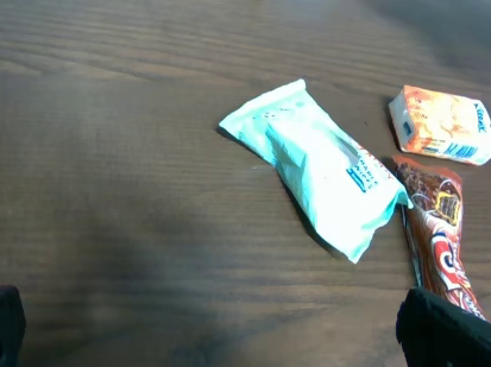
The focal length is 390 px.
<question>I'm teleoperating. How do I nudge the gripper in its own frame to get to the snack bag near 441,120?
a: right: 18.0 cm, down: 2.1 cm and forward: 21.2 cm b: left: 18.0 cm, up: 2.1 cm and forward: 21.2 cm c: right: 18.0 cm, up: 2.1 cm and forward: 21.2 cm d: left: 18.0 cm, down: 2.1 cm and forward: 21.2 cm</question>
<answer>a</answer>
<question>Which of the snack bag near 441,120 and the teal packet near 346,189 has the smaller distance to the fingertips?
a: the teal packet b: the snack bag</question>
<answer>a</answer>
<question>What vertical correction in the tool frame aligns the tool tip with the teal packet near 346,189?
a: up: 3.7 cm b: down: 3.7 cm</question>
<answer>b</answer>
